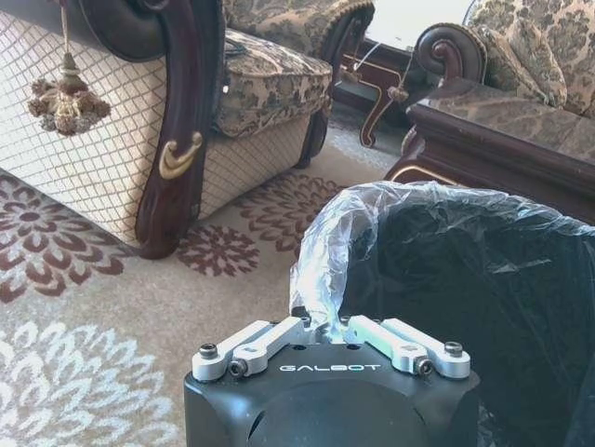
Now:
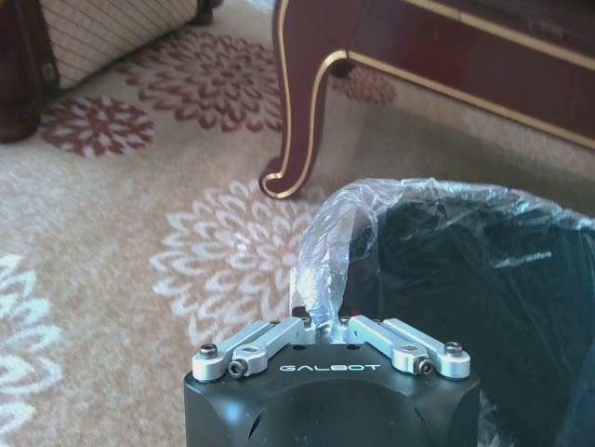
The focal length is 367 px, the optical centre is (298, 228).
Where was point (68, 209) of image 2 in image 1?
[191, 320]
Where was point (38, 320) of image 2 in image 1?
[162, 416]
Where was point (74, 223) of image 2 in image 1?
[195, 334]
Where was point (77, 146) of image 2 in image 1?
[201, 266]
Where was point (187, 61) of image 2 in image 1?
[288, 199]
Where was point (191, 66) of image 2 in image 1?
[290, 203]
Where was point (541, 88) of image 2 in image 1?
out of view
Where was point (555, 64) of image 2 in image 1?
out of view
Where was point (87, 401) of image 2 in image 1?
out of view
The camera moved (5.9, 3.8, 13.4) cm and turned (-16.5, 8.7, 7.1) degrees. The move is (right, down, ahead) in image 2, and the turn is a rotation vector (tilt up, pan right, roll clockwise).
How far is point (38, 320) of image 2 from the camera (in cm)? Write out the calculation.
In image 1: (162, 416)
Lens distortion: small
Without the rotation = (162, 416) rotated by (16.5, -8.7, -7.1) degrees = (130, 322)
Shift in x = 130 - 38 = 92 px
Pixels from centre = 130 - 298 = -168 px
Depth = (focal length * move right - pixels from centre * move ahead) / shift = (367 * 5.9 - (-168) * 13.4) / 92 = (2165.3 - (-2251.2)) / 92 = 4416.5 / 92 = 48.0 cm
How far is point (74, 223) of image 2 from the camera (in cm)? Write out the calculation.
In image 1: (195, 334)
Lens distortion: small
Without the rotation = (195, 334) rotated by (16.5, -8.7, -7.1) degrees = (146, 244)
Shift in x = 146 - 74 = 72 px
Pixels from centre = 146 - 298 = -152 px
Depth = (focal length * move right - pixels from centre * move ahead) / shift = (367 * 5.9 - (-152) * 13.4) / 72 = (2165.3 - (-2036.8)) / 72 = 4202.1 / 72 = 58.4 cm
